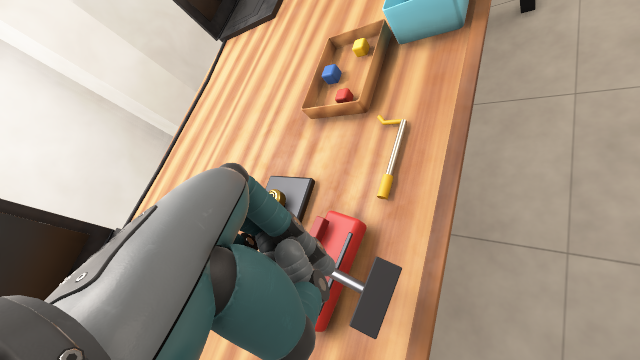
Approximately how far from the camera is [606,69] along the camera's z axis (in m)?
1.03

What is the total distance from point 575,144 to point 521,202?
0.878 feet

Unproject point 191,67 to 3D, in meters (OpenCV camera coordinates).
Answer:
(-1.217, -1.065, 2.702)

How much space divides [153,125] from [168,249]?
281.7 cm

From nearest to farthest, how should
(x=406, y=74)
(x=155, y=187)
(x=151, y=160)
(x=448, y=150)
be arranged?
(x=448, y=150) → (x=406, y=74) → (x=155, y=187) → (x=151, y=160)

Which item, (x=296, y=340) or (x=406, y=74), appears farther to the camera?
(x=406, y=74)

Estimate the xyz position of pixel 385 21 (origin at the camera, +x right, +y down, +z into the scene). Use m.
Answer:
(0.142, -0.343, 0.618)

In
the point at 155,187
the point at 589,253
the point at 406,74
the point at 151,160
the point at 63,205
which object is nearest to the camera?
the point at 406,74

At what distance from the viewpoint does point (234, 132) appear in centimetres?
87.6

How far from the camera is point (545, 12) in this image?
126.4 cm

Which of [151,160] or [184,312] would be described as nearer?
[184,312]

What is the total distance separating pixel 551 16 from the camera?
124.0 centimetres

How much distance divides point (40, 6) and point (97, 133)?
87.1 cm

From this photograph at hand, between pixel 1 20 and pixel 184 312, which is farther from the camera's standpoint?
pixel 1 20

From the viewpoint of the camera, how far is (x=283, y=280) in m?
0.10

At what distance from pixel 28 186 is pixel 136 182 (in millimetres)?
637

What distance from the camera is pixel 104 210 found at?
223.6cm

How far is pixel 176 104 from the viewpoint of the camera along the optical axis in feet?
7.03

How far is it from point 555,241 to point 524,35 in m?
0.93

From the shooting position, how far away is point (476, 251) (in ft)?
3.36

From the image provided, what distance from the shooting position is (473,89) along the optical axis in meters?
0.46

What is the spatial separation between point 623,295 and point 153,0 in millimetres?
3338

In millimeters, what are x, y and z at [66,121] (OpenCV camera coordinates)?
(-1811, -418, 2039)
